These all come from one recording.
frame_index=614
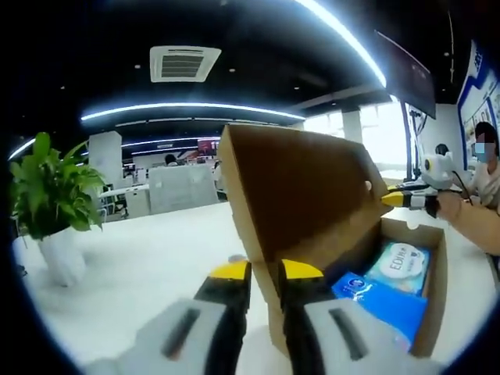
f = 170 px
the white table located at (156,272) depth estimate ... 0.3 meters.
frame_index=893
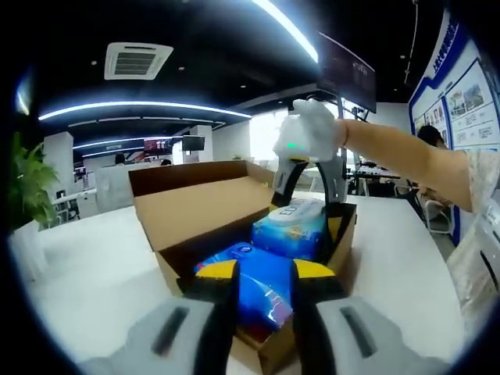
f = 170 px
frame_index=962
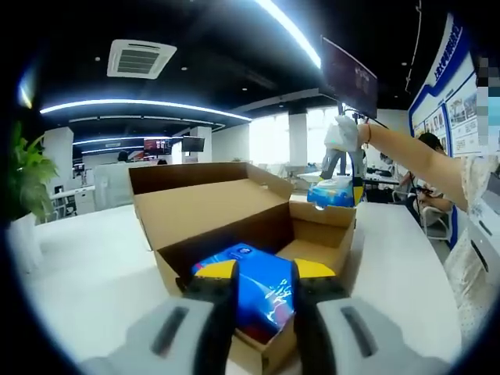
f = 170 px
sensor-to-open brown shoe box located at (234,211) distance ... 0.3 meters.
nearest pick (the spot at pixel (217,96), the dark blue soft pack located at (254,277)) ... The dark blue soft pack located at (254,277).
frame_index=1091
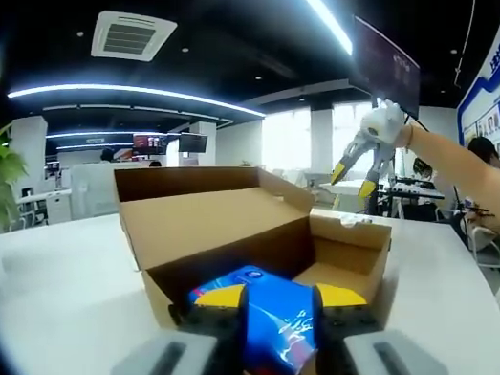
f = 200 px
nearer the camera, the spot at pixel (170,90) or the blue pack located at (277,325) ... The blue pack located at (277,325).
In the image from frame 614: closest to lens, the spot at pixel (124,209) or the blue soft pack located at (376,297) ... The blue soft pack located at (376,297).
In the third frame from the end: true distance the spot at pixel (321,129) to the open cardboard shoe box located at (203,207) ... 0.2 meters.
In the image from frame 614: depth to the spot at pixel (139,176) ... 3.9 meters.
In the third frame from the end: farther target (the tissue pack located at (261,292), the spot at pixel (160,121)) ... The spot at pixel (160,121).
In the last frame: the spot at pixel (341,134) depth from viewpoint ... 4.2 meters.
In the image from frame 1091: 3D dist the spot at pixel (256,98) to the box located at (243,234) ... 5.1 meters.
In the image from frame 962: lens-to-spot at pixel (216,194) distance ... 0.3 meters.
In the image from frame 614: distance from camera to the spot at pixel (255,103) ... 4.0 meters.
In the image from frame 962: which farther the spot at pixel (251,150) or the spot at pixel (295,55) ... The spot at pixel (251,150).
